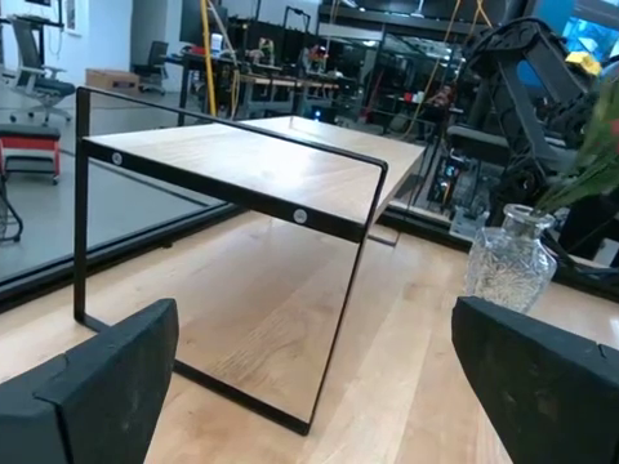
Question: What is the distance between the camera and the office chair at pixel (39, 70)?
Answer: Somewhere near 327.9 cm.

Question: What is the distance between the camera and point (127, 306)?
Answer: Somewhere near 34.7 cm.

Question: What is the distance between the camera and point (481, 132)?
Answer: Somewhere near 104.4 cm.

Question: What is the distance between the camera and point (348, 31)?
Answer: Somewhere near 405.8 cm.

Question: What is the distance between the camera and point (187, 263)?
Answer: Somewhere near 43.7 cm.

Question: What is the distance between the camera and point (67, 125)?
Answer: Somewhere near 329.6 cm.

